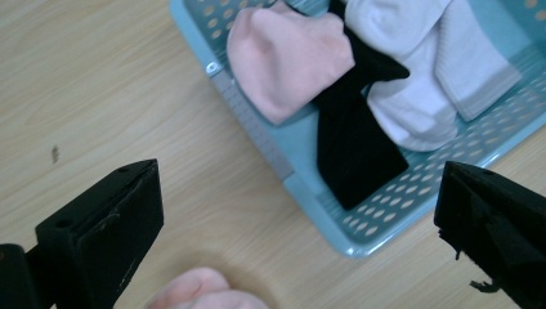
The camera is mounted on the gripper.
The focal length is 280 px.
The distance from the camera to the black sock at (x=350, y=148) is 24.6 centimeters.
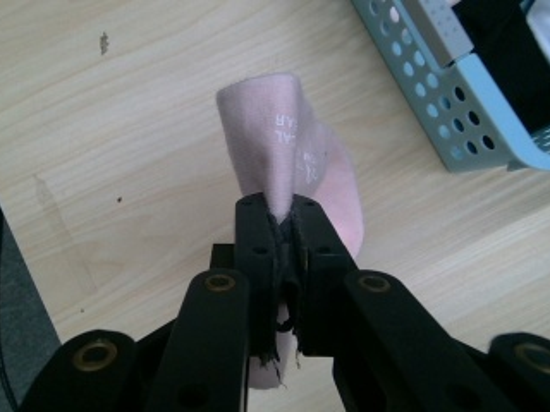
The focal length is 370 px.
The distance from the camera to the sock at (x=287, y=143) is 11.2 centimeters.
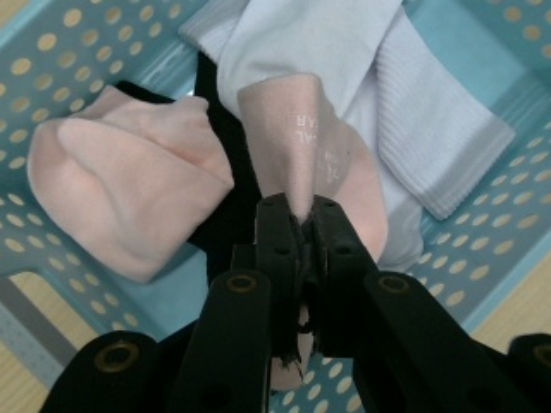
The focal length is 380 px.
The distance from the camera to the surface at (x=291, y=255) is 8.1 centimeters.
